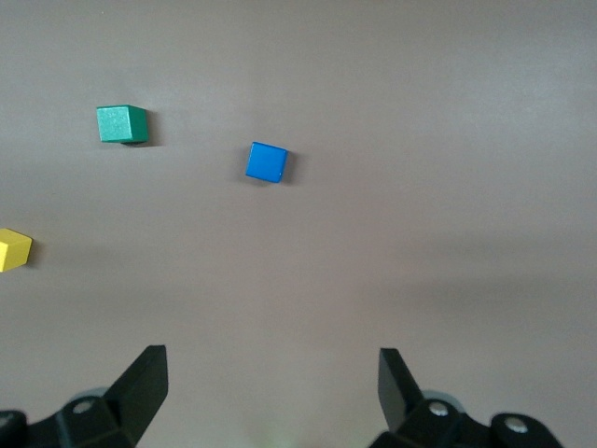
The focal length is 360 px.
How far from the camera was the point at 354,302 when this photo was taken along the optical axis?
1.949 ft

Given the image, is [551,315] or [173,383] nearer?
[551,315]

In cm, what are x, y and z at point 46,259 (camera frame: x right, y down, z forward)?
(-43.3, 5.7, 60.8)

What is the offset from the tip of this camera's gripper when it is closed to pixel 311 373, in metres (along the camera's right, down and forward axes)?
(0.028, 0.196, 0.456)

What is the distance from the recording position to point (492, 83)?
52.6 cm

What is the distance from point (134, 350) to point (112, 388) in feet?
1.921

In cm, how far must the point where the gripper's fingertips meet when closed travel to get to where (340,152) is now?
43.2

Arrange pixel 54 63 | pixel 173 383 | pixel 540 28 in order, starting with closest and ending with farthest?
pixel 540 28, pixel 54 63, pixel 173 383

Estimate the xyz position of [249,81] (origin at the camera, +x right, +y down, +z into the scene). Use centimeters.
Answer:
(-7.7, -21.7, 54.3)

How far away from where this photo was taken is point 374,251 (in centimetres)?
57.8

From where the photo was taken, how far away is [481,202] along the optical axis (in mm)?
556

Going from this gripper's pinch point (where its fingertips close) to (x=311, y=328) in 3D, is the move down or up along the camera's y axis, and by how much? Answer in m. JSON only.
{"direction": "down", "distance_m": 0.112}

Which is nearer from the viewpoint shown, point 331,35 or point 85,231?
point 331,35

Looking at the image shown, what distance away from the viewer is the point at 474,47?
51.9cm

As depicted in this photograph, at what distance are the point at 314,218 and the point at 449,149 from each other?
0.754 feet

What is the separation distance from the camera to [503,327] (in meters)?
0.589

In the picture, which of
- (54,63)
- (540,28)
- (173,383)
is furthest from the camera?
(173,383)

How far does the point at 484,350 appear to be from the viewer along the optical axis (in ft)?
1.960

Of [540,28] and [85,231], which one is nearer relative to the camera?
[540,28]

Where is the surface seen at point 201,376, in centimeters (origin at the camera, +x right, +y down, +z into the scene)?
(-17.6, 26.6, 63.1)

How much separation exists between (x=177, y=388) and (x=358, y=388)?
0.319m

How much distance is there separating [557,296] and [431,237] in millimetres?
228

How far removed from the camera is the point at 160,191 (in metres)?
0.578

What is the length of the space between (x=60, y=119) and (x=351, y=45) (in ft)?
1.532

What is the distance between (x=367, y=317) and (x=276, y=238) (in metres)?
0.201

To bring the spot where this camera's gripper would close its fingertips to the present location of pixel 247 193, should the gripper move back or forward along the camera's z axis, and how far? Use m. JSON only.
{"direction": "forward", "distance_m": 0.408}

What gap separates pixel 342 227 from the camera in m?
0.574
